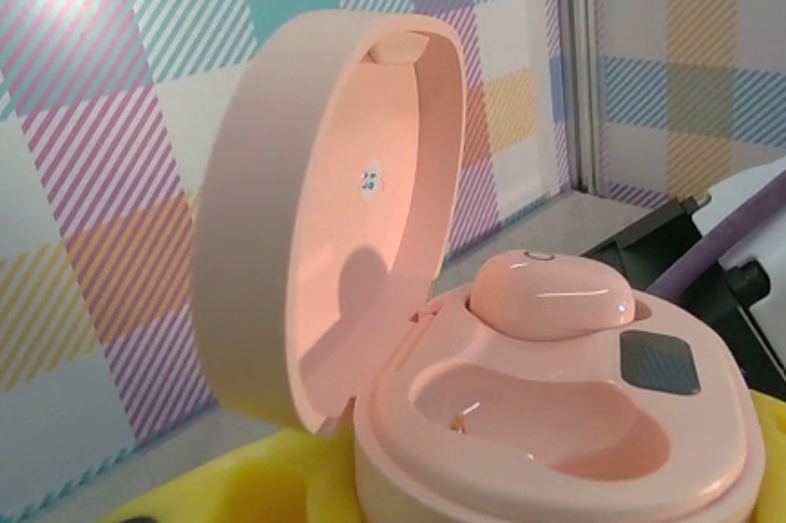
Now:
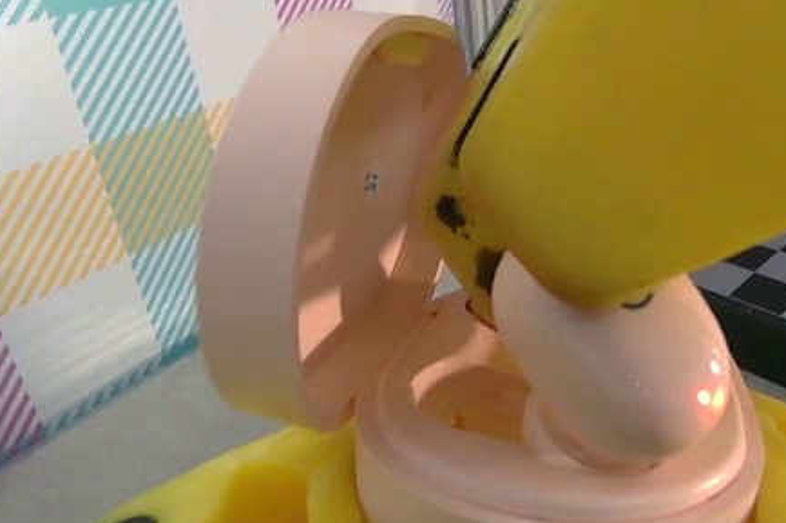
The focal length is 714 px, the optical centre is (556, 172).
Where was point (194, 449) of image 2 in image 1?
hidden
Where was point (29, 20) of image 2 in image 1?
[247, 60]
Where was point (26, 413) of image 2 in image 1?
hidden
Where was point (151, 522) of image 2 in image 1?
on the gripper
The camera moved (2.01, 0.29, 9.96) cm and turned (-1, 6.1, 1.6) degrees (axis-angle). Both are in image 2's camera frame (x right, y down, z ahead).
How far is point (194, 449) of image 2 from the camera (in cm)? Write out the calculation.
Match in image 1: hidden, so can't triangulate
Estimated depth ~ 44.5 cm
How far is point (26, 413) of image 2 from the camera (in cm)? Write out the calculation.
Match in image 1: hidden, so can't triangulate
Estimated depth ~ 47.3 cm
